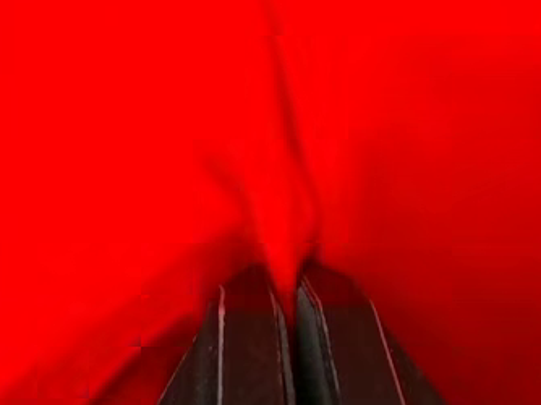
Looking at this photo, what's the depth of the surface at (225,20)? Depth: 0.110 m.
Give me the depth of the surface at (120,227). 0.103 m or so.
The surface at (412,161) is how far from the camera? 0.098 m, roughly.
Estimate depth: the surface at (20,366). 0.097 m from the camera.
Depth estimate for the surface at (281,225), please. 0.092 m, roughly.
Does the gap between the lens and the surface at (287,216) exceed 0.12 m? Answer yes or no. no
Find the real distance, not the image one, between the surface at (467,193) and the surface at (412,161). Around 0.010 m.
